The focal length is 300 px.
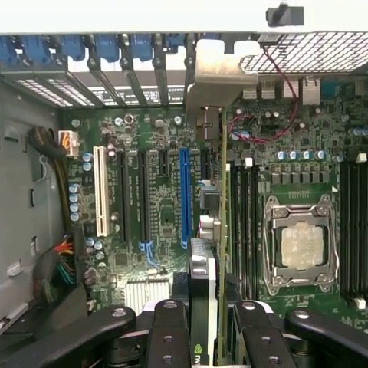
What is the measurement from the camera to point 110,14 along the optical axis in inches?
5.86

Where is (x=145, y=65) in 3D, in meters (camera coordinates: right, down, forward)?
(-0.024, -0.077, 0.196)

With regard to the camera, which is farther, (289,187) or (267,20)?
(289,187)

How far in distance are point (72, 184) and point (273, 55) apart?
0.216 m

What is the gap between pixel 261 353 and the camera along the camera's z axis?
0.076m

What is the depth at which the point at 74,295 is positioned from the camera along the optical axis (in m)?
0.260

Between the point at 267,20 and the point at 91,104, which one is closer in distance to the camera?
the point at 267,20

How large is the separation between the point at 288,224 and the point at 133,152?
0.171 metres

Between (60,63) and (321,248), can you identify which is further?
(321,248)

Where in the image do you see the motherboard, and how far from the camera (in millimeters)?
[160,206], 304 millimeters

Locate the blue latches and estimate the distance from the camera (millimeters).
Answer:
(72,48), 179 millimeters

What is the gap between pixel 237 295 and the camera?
0.402 feet

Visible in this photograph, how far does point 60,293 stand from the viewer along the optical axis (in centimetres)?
25.3

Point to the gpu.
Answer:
(202, 275)

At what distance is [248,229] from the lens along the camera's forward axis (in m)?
0.305

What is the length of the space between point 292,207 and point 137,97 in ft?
0.607

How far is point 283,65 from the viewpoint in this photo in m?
0.246

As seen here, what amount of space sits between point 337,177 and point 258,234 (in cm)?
10.2

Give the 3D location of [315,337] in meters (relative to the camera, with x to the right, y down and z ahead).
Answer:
(0.040, 0.047, 0.090)

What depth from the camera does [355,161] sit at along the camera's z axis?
299mm
